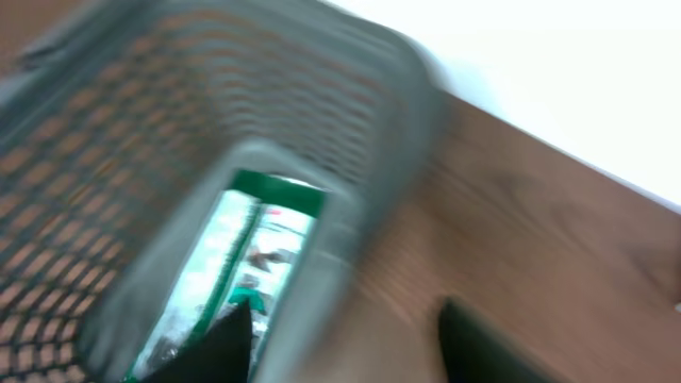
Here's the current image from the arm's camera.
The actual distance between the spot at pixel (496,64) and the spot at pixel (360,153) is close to 26 cm.
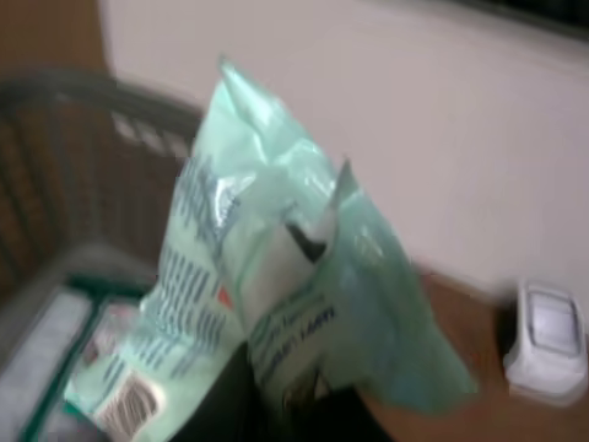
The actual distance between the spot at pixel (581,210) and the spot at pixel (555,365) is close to 21 cm.
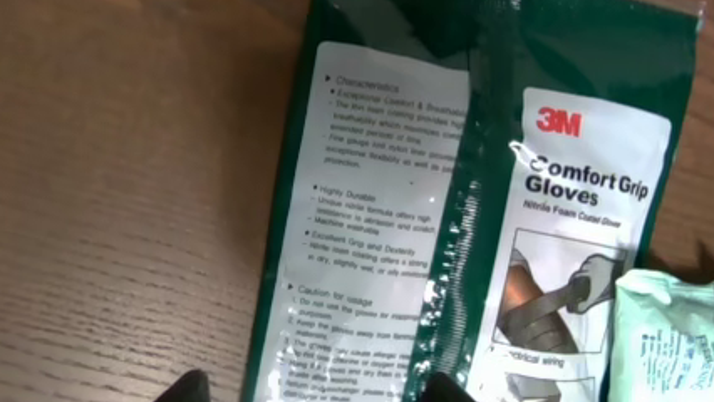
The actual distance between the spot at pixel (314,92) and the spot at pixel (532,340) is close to 11 cm.
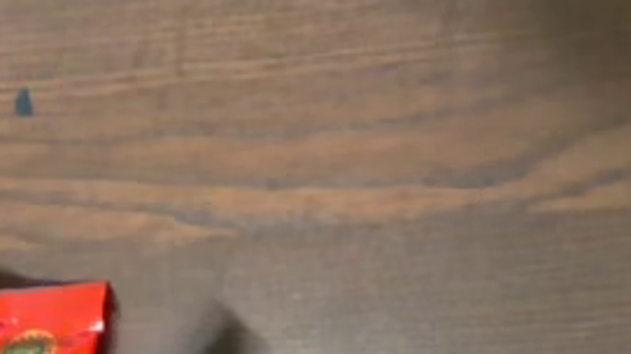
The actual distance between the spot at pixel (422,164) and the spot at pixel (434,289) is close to 6 cm.
